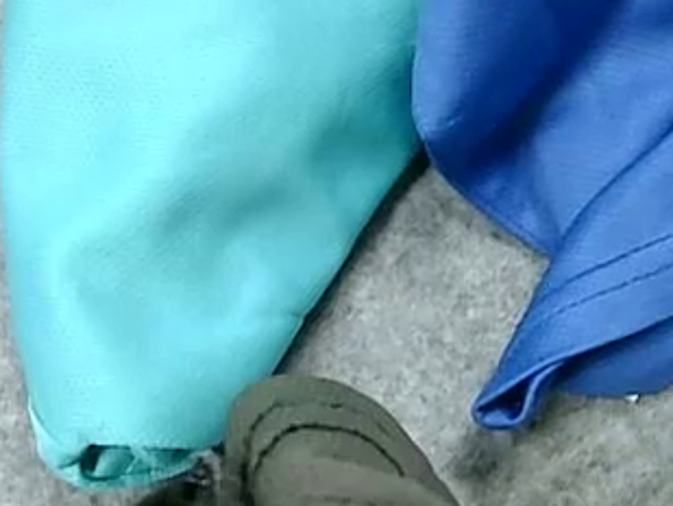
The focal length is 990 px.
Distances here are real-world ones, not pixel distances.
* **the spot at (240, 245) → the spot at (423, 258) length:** 0.049 m
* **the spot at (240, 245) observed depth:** 0.203 m
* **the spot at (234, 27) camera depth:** 0.198 m
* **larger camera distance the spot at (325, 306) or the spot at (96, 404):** the spot at (325, 306)
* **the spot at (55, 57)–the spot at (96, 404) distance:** 0.069 m
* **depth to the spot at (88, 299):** 0.193 m
